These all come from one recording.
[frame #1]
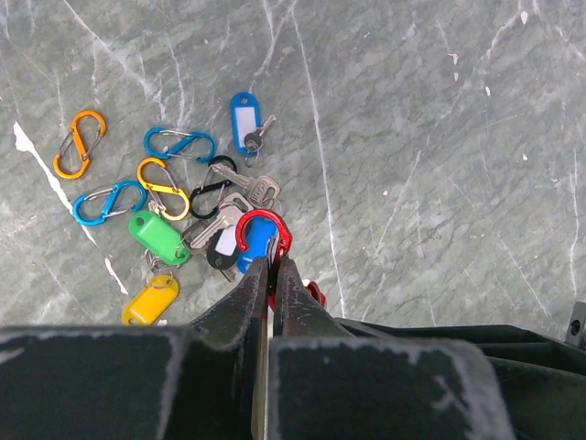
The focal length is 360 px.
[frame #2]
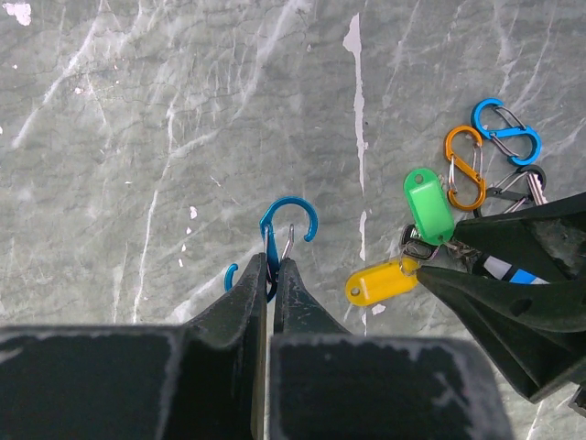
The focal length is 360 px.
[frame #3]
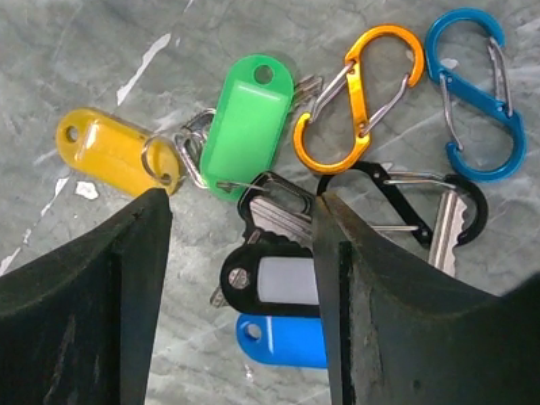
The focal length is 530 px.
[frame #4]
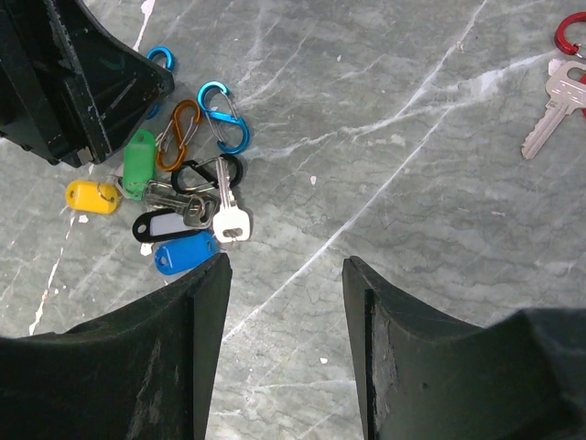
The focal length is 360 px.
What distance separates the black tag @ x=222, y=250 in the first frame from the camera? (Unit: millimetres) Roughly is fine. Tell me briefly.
Around 262 mm.

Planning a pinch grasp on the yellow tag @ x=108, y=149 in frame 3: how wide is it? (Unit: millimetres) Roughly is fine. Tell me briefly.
Around 23 mm, I'd say.

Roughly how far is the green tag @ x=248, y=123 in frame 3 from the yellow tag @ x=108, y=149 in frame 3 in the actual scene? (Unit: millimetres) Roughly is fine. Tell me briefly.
It's about 51 mm.

